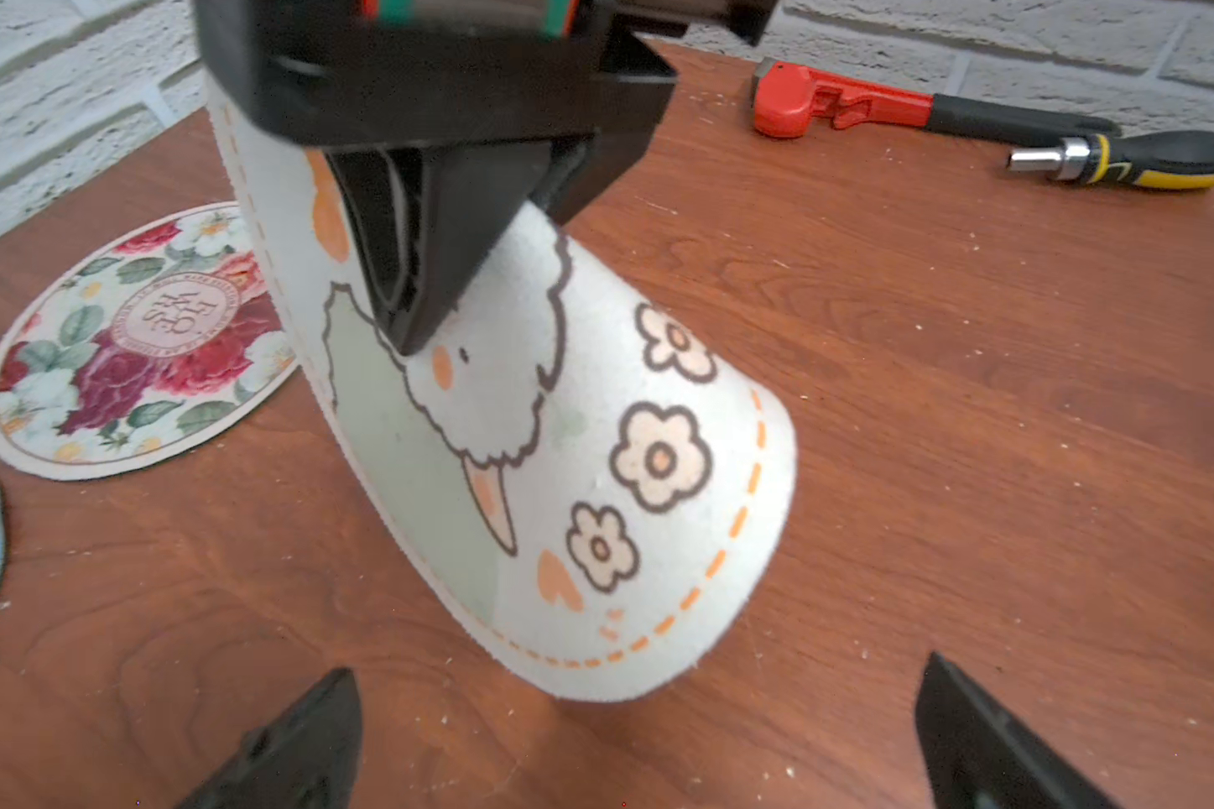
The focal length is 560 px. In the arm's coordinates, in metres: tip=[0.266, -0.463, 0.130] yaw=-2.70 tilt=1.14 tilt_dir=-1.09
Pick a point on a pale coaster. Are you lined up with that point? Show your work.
Pale coaster: at (635, 472)
Where the gripper would land if lowered vertically: (652, 700)
Gap right in the picture: about -0.001 m
Gap up in the picture: about 0.027 m
Picture right, in the arm's axes = (cos(yaw), sin(yaw)) = (cos(-2.70), sin(-2.70)) = (-0.904, -0.427)
Picture up, in the arm's axes = (-sin(yaw), cos(yaw)) = (0.427, -0.904)
Move = gap right * picture right + gap up * picture up = -0.001 * (-0.904, -0.427) + 0.027 * (0.427, -0.904) = (0.012, -0.024) m
Goal = tip + move = (0.266, -0.463) + (0.012, -0.024) = (0.278, -0.487) m
Length of the move = sqrt(0.012^2 + (-0.024)^2) = 0.027 m
Lined up (within 0.02 m)? 0.027 >= 0.02, so no
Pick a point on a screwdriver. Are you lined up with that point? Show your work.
Screwdriver: at (1132, 158)
Where the gripper would land if lowered vertically: (652, 700)
Gap right in the picture: about 0.264 m
Gap up in the picture: about 0.257 m
Picture right, in the arm's axes = (cos(yaw), sin(yaw)) = (cos(-2.70), sin(-2.70)) = (-0.904, -0.427)
Picture up, in the arm's axes = (-sin(yaw), cos(yaw)) = (0.427, -0.904)
Move = gap right * picture right + gap up * picture up = 0.264 * (-0.904, -0.427) + 0.257 * (0.427, -0.904) = (-0.129, -0.345) m
Goal = tip + move = (0.266, -0.463) + (-0.129, -0.345) = (0.137, -0.808) m
Length of the move = sqrt((-0.129)^2 + (-0.345)^2) = 0.368 m
Lined up (within 0.02 m)? 0.368 >= 0.02, so no
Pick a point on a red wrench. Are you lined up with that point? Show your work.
Red wrench: at (835, 106)
Where the gripper would land if lowered vertically: (652, 700)
Gap right in the picture: about 0.118 m
Gap up in the picture: about 0.330 m
Picture right, in the arm's axes = (cos(yaw), sin(yaw)) = (cos(-2.70), sin(-2.70)) = (-0.904, -0.427)
Picture up, in the arm's axes = (-sin(yaw), cos(yaw)) = (0.427, -0.904)
Move = gap right * picture right + gap up * picture up = 0.118 * (-0.904, -0.427) + 0.330 * (0.427, -0.904) = (0.034, -0.349) m
Goal = tip + move = (0.266, -0.463) + (0.034, -0.349) = (0.300, -0.812) m
Length of the move = sqrt(0.034^2 + (-0.349)^2) = 0.351 m
Lined up (within 0.02 m)? 0.351 >= 0.02, so no
